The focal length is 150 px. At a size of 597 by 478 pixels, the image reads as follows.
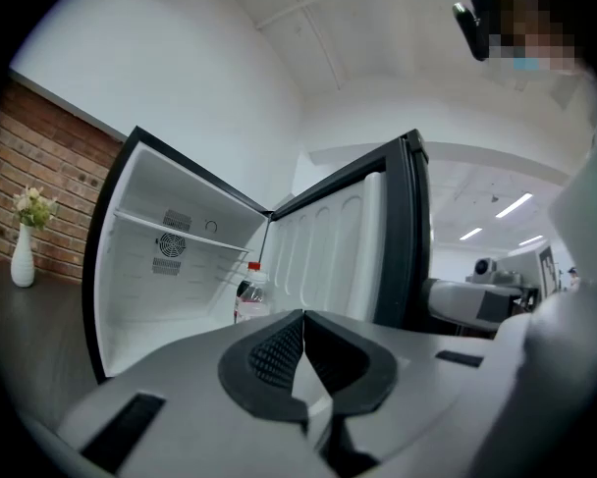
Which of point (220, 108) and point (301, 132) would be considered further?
point (301, 132)

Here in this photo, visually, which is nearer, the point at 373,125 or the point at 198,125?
the point at 198,125

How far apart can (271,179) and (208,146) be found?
587mm

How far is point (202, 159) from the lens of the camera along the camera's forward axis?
711mm

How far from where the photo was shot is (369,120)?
1072mm

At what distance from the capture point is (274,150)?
47.87 inches

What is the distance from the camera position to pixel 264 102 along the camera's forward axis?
1.003 m

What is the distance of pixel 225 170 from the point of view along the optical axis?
0.850m

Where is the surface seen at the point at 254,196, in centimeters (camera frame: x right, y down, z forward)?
(-33.5, -32.2, 108.9)

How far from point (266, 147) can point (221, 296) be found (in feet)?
3.848

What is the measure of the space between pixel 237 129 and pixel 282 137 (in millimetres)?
549

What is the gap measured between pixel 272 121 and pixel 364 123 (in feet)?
2.806

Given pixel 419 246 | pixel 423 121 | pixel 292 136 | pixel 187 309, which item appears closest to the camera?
pixel 419 246

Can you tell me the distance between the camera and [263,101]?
39.11 inches

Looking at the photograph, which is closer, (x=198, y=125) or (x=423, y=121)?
(x=198, y=125)

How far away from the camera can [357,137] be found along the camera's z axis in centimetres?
110.3

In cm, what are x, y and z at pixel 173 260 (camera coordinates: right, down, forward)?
(-39.7, 7.0, 39.2)

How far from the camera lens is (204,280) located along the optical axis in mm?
494

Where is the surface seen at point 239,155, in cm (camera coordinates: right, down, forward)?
(-41.8, -58.2, 91.9)

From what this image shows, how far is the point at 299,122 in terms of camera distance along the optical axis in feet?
4.888

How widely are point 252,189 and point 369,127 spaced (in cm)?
117.4

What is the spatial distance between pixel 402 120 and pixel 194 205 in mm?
1640

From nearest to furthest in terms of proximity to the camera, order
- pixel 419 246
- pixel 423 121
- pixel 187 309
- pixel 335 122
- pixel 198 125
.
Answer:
pixel 419 246
pixel 187 309
pixel 198 125
pixel 423 121
pixel 335 122
